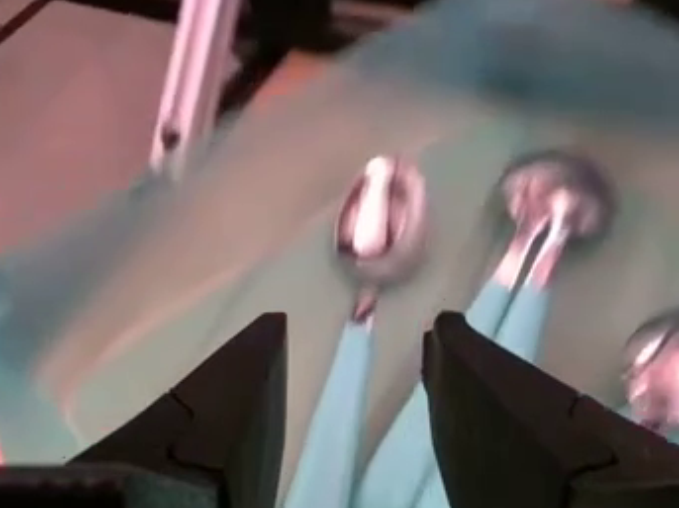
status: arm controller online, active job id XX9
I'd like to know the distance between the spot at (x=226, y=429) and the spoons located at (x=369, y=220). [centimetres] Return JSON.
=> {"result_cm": 19.5}
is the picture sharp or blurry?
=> it's pretty blurry, with soft edges on most things.
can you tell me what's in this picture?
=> a dark two-fingered gripper is over some shiny metal spoons with light blue handles, lying on a pale surface with a bluish rim.
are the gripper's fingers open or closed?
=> they're open, with a gap between the two tips.
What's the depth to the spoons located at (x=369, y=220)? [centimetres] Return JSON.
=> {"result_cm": 25.8}
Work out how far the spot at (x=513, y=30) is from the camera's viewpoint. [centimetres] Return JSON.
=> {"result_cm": 27.6}
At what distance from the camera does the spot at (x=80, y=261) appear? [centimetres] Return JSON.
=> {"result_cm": 24.2}
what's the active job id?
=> it's XX9
